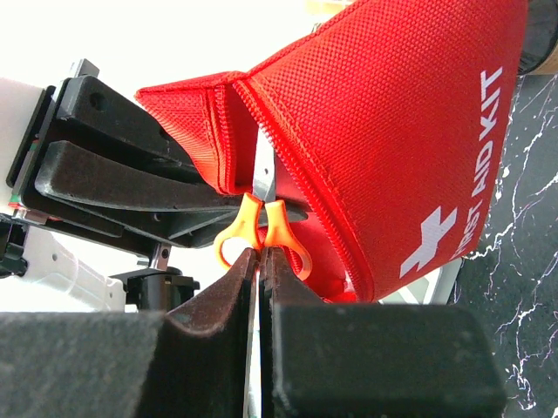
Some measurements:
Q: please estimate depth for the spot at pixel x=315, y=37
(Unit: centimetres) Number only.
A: 10.0
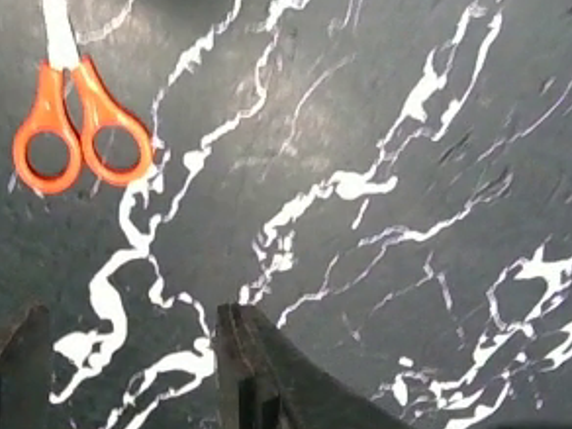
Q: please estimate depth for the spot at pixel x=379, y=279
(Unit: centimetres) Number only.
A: 30.3
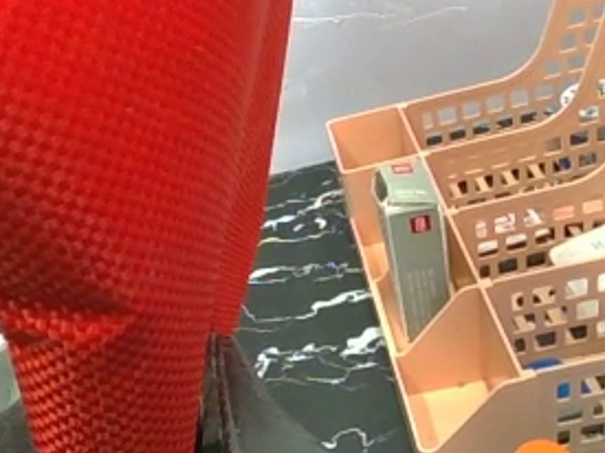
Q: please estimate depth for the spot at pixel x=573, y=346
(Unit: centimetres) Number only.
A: 60.1
